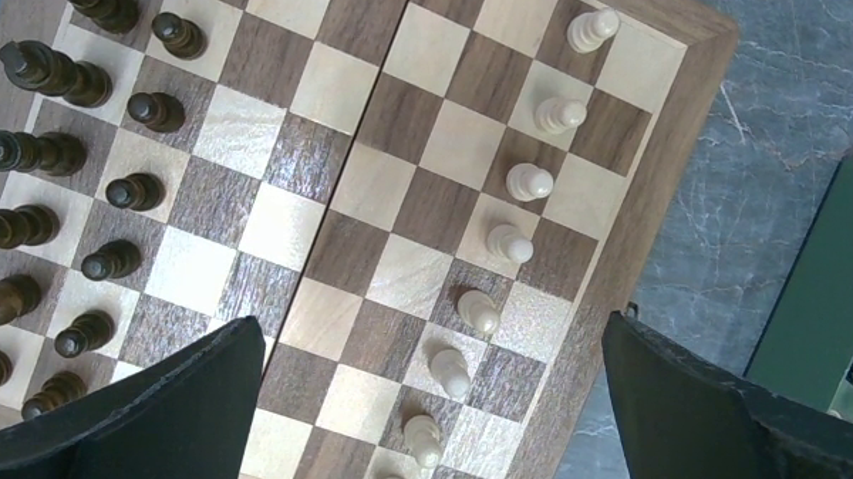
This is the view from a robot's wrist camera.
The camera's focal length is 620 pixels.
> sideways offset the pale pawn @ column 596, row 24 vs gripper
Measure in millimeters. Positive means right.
64
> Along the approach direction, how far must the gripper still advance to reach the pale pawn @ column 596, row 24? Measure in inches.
5.6
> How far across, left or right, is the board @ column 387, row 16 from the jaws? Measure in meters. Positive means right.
-0.019
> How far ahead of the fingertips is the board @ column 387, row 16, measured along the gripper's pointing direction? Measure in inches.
6.1
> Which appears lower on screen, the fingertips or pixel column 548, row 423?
pixel column 548, row 423
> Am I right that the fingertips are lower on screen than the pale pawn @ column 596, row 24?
yes
